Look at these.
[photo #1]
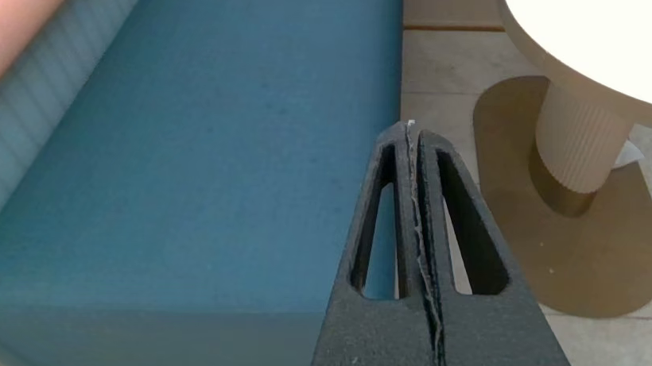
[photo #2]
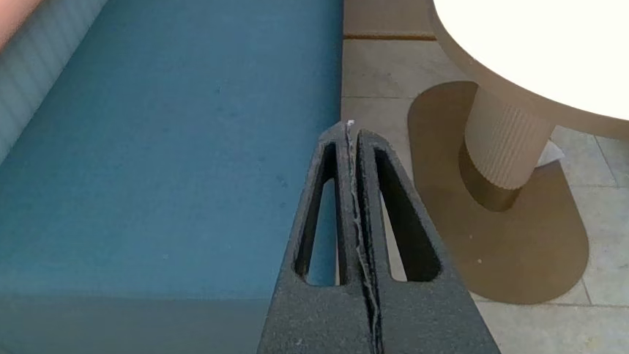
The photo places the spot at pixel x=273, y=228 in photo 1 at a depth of 0.622 m.
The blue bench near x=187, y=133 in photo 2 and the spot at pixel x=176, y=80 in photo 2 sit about 0.136 m from each other.
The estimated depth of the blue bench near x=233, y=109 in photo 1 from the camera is 0.765 m.
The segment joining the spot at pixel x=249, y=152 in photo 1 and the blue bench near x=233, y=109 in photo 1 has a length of 0.094 m.
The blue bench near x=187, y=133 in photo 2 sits 0.718 m from the camera.
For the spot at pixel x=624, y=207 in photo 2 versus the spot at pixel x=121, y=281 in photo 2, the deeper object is the spot at pixel x=624, y=207 in photo 2.
